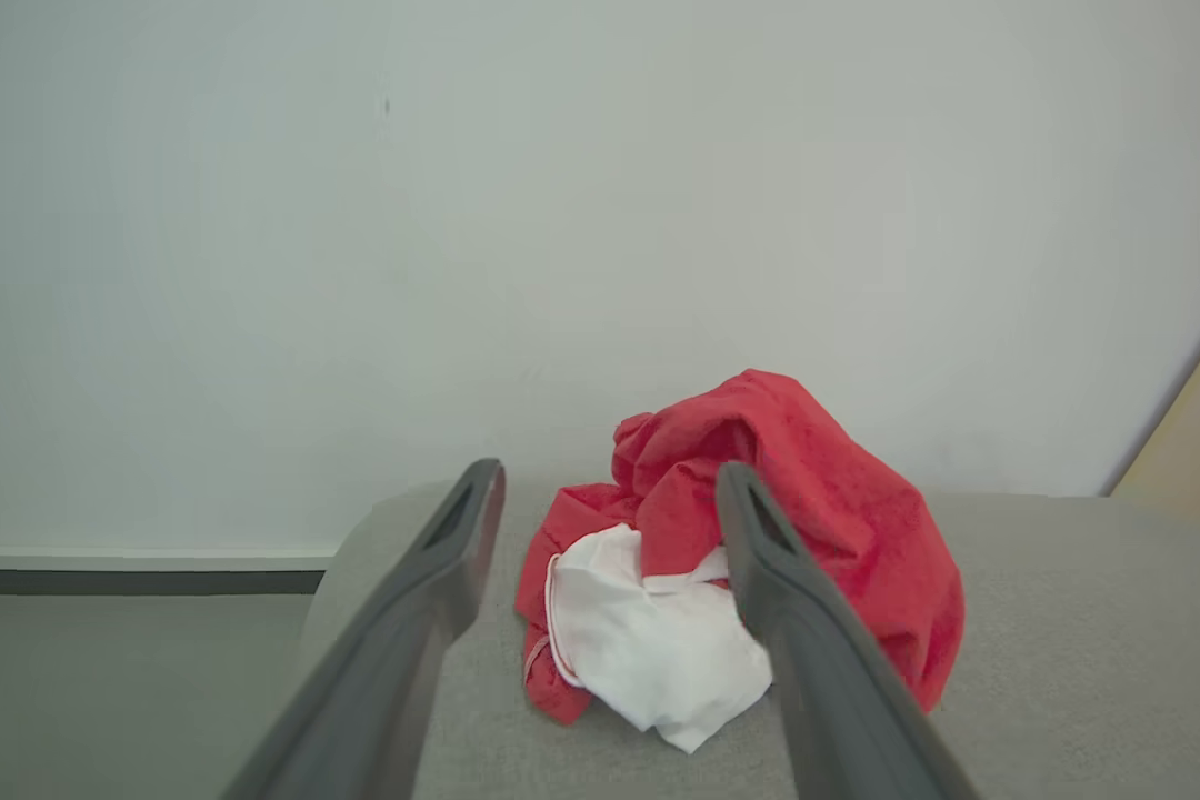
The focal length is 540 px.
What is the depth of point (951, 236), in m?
0.68
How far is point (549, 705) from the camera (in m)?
0.26
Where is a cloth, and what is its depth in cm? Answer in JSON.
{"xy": [652, 646], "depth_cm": 23.7}
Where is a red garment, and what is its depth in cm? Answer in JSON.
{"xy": [757, 423], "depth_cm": 24.3}
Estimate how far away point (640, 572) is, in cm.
25.7
